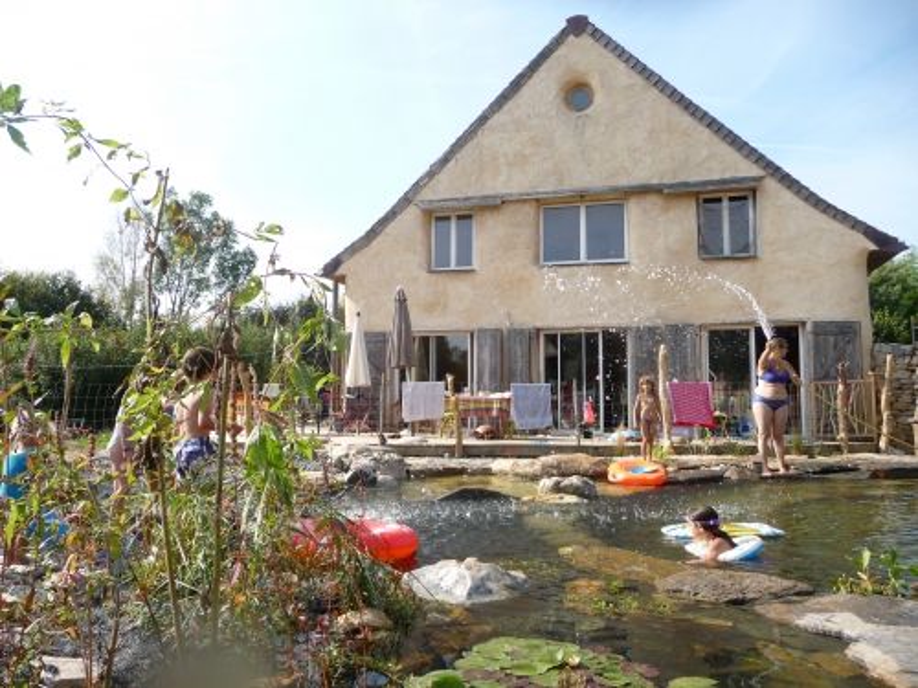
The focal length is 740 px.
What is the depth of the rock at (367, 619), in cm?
319.6
